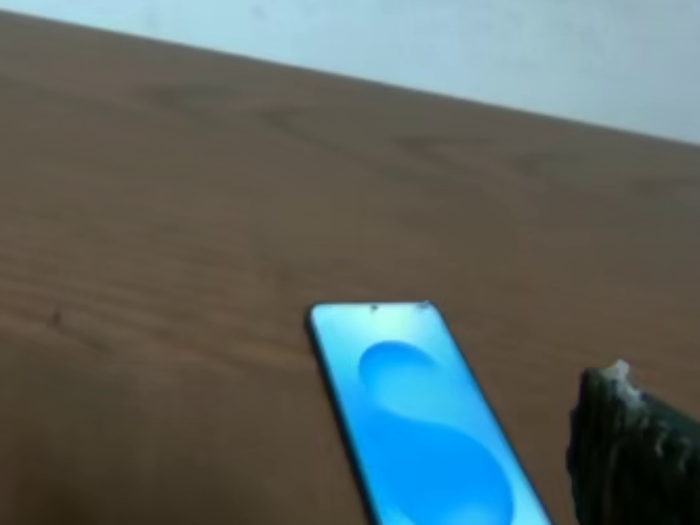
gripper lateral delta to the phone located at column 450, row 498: right: 3.2 inches
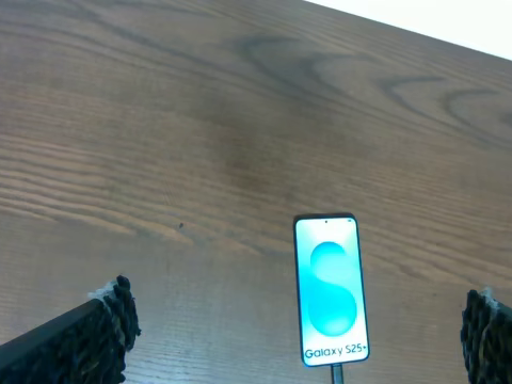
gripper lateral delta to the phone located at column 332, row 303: right: 1.3 inches
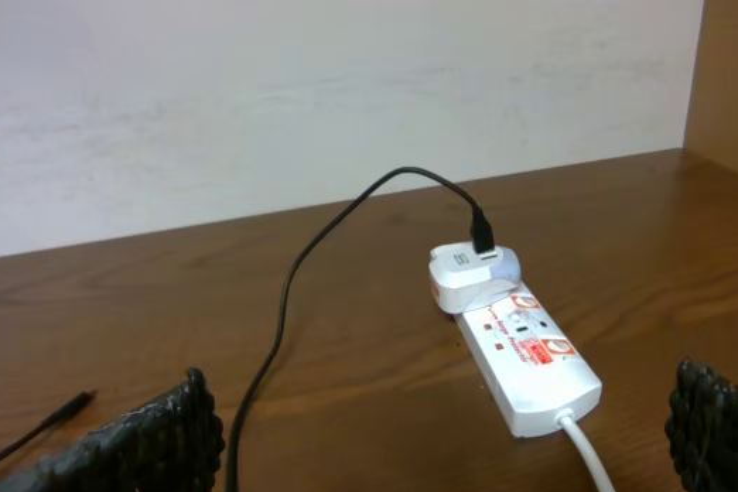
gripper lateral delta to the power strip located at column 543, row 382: right: 2.6 inches
